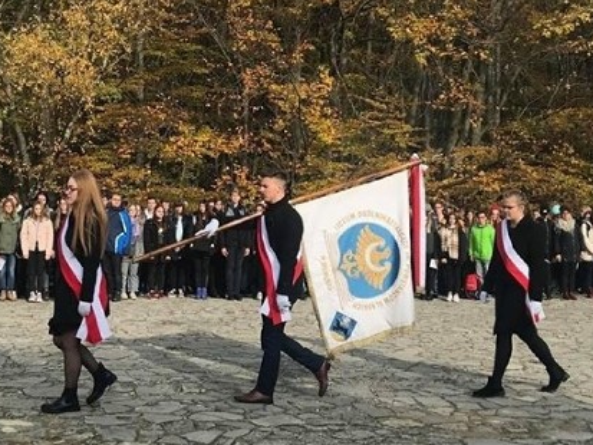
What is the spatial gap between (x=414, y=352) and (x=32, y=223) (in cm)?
859

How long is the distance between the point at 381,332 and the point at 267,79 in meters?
16.8

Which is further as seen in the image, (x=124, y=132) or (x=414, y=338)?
(x=124, y=132)

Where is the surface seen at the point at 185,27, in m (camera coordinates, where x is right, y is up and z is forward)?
(-2.93, 5.17, 28.08)

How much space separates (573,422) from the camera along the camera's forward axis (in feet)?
29.6

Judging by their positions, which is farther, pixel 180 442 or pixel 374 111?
pixel 374 111

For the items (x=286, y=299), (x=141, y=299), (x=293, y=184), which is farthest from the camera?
(x=293, y=184)

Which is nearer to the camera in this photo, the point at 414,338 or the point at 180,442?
the point at 180,442

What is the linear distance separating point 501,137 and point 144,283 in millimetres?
12683

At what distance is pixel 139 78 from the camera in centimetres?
2740

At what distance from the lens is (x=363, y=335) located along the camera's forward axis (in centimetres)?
1040

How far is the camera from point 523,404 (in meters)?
9.70

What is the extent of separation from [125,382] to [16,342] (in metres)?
3.27

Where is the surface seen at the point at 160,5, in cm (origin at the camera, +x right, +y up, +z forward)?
(-344, 550, 2662)

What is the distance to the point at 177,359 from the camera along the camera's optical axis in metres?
11.7

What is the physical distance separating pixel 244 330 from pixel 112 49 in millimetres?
11348

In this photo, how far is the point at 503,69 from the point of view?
3213 cm

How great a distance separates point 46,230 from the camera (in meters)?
18.8

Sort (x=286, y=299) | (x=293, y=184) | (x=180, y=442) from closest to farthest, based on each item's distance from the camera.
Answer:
(x=180, y=442) → (x=286, y=299) → (x=293, y=184)

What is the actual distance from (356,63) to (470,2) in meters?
3.45

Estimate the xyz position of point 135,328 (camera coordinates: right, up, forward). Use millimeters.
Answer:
(-2213, -1451, 14742)

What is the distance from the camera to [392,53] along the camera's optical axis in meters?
30.0

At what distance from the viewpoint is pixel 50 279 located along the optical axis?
20466 mm
